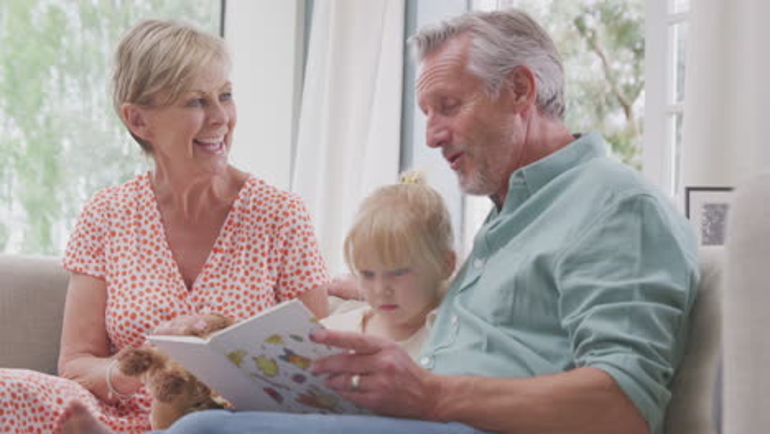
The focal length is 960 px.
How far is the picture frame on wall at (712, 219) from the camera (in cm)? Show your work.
Edge pixels: (709, 186), (709, 245)
Physical span: about 15.1 cm
Span in the image = 245 - 186 = 59 px
Depth = focal length * physical span / span in the image = 960 * 15.1 / 59 = 245.7 cm
